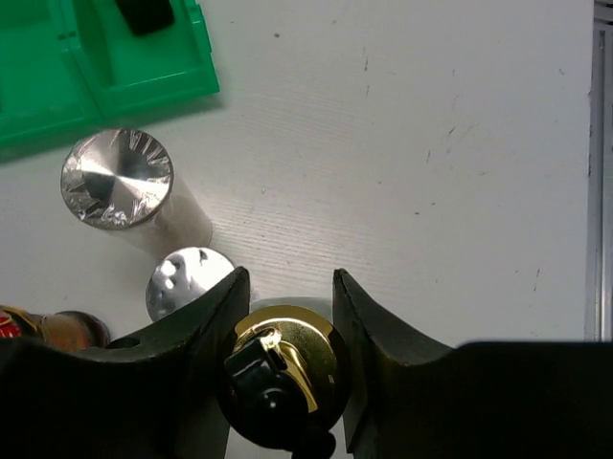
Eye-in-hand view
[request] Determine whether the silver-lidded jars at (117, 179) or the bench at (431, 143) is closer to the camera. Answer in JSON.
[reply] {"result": "silver-lidded jars"}
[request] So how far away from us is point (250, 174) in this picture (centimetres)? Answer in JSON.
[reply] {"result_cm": 40.1}
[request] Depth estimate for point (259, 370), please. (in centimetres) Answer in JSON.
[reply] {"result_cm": 8.7}
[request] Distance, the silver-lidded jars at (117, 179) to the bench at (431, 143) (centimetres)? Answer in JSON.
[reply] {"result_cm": 32.9}
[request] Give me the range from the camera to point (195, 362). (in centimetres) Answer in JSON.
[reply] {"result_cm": 7.5}
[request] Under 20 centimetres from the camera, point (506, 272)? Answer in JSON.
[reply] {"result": false}
